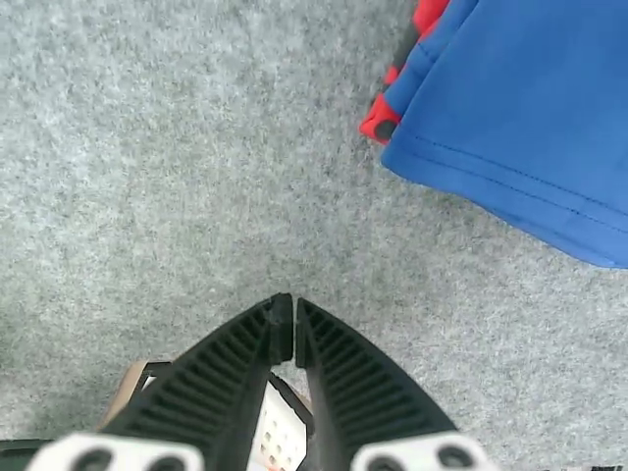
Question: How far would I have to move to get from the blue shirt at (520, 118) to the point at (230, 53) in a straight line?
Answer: 12.4 cm

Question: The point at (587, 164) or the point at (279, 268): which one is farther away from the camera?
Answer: the point at (279, 268)

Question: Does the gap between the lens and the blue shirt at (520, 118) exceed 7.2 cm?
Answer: yes

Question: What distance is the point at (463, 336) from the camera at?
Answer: 24.5 cm

